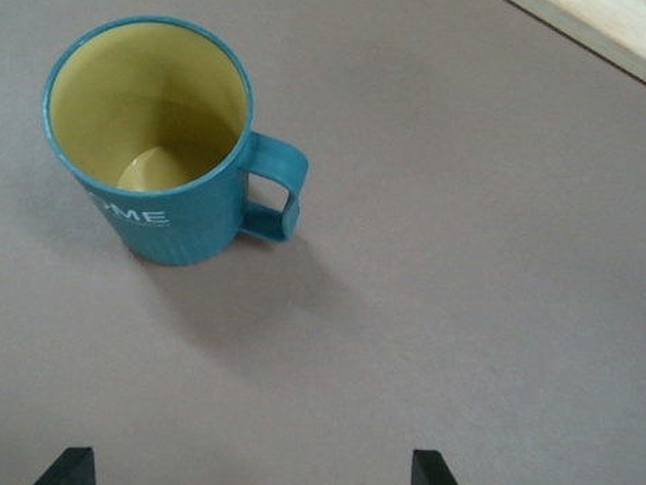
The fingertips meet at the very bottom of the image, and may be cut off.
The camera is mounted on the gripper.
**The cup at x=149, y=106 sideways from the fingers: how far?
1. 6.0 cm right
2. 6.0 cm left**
2

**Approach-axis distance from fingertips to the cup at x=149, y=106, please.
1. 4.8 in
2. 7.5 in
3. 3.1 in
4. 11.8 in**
1

